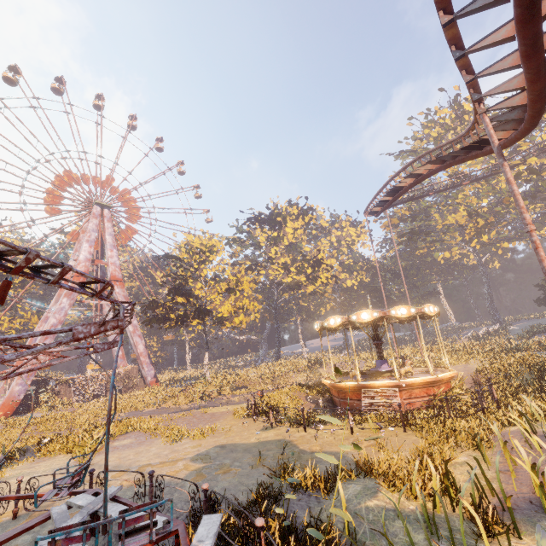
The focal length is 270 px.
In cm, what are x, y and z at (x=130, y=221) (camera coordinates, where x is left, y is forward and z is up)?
(2413, 4638, 877)

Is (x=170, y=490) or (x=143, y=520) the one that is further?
(x=170, y=490)

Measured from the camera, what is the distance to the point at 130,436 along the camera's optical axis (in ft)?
46.5

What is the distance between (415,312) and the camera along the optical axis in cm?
1492

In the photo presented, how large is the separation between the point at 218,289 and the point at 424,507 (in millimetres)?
30571

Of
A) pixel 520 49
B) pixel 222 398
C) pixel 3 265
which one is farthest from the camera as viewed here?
pixel 222 398

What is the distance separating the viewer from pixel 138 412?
25.1 m

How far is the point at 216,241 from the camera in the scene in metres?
34.5

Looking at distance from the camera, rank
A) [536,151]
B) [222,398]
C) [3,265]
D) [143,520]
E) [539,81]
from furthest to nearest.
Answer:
[536,151]
[222,398]
[539,81]
[143,520]
[3,265]

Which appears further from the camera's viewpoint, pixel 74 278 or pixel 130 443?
pixel 74 278

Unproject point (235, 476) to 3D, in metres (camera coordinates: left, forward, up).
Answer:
(1.12, 8.27, -6.17)

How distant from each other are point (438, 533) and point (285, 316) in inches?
2495

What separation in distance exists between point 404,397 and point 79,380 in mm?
39204

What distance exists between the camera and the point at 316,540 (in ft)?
17.0

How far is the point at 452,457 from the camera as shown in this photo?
7.99 meters

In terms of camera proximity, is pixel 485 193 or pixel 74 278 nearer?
pixel 74 278

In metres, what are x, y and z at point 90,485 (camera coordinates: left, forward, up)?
(4.87, 7.30, -5.67)

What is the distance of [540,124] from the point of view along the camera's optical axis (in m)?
38.5

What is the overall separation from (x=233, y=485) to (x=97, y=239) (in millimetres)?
43909

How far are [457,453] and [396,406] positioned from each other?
5812mm

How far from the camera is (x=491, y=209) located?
45719mm

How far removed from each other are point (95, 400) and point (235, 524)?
34076 millimetres

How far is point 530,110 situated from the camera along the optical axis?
7109 millimetres
